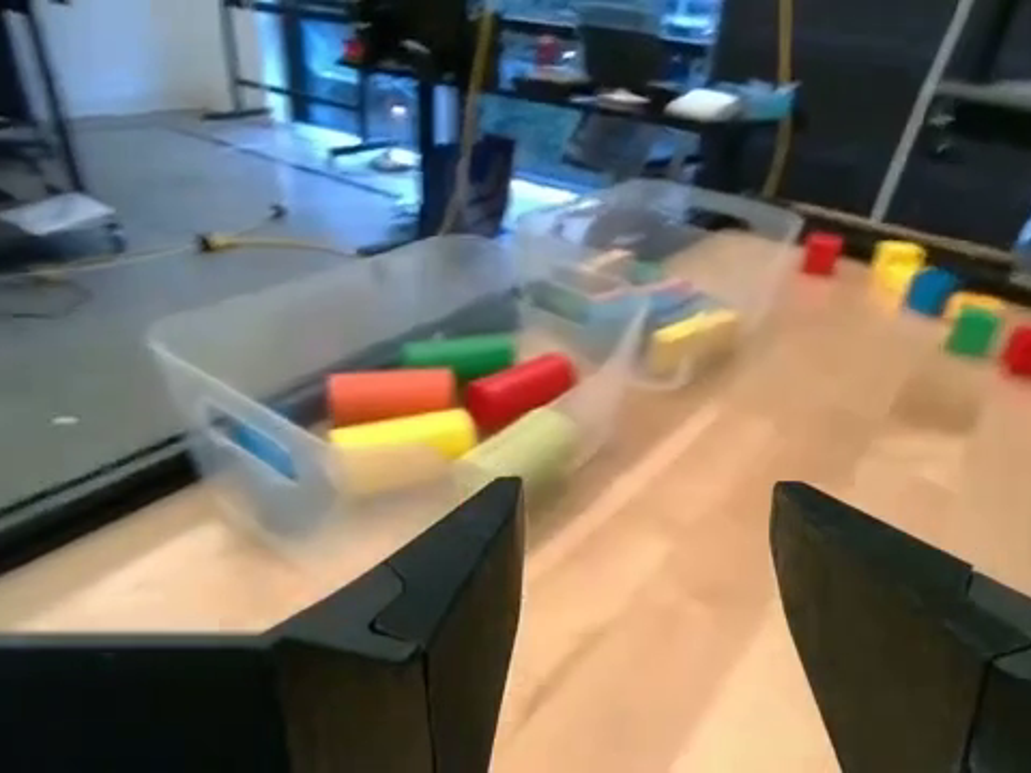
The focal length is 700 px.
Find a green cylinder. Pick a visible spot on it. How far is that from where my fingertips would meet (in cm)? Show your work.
Where the fingertips would meet: at (633, 515), depth ≈ 11.0 cm
Green cylinder: at (480, 355), depth ≈ 38.2 cm
Forward = object depth - fingertip depth = 38.2 - 11.0 = 27.2 cm
Right of the fingertips ≈ -5.9 cm
Down from the fingertips ≈ -4.0 cm
Distance = √(forward² + right² + down²) = √(27.2² + (-5.9)² + (-4.0)²) = 28.1 cm
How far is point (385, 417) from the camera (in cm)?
34.6
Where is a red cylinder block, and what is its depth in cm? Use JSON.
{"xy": [516, 389], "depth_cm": 35.8}
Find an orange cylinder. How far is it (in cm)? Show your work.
Location: (374, 396)
Edge pixels: (327, 401), (453, 388)
Span in pixels = √((453 - 327)² + (401 - 388)²) = 127 px
Real span ≈ 6.2 cm
Depth = focal length × real span / span in pixels = 700 × 6.2 / 127 = 34.2 cm
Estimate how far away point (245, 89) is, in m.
4.531
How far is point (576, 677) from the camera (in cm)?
24.9
